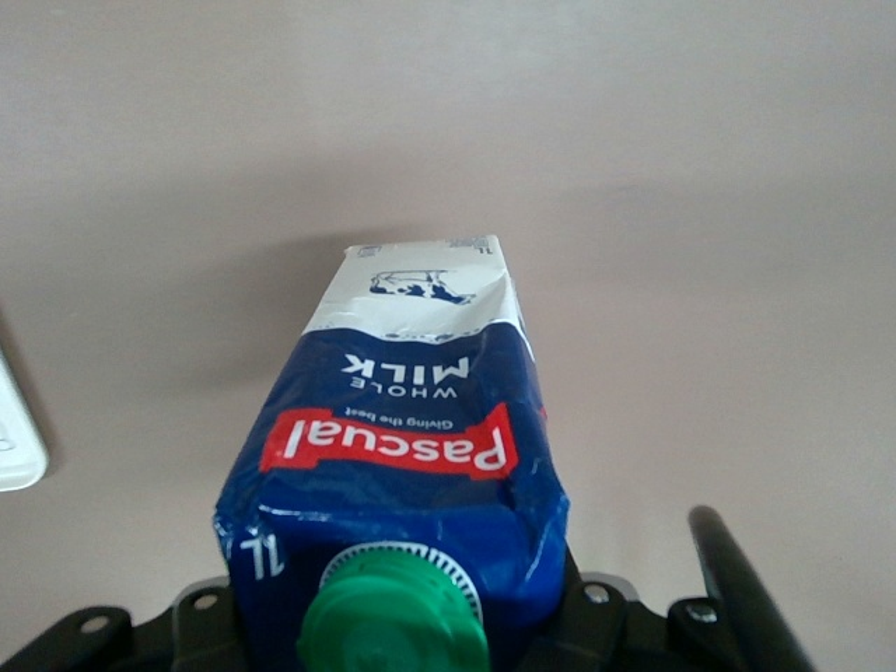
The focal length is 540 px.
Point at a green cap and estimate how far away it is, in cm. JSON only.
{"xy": [387, 612], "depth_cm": 9.5}
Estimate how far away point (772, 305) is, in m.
0.505
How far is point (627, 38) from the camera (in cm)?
40.2
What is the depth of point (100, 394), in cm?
48.2
